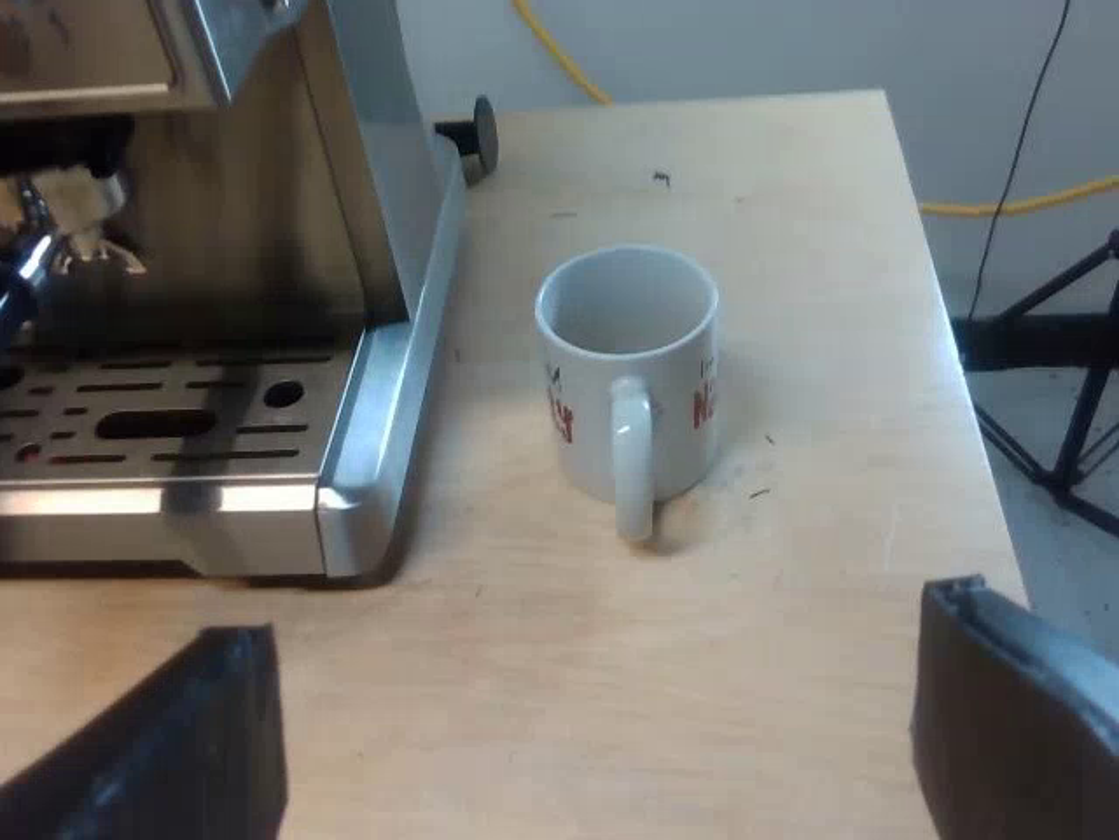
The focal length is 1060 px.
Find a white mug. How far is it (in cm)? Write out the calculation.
Position in the image: (628, 385)
Edges: (626, 245), (626, 536)
Apparent span = 536 - 245 = 291 px
Physical span ≈ 13.4 cm
Depth = focal length · physical span / apparent span = 1060 · 13.4 / 291 = 48.8 cm
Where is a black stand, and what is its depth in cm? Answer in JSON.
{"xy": [1091, 399], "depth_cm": 134.5}
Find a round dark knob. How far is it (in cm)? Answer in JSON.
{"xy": [476, 137], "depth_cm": 69.9}
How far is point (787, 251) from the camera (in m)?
0.64
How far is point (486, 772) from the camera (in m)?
0.42
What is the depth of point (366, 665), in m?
0.46
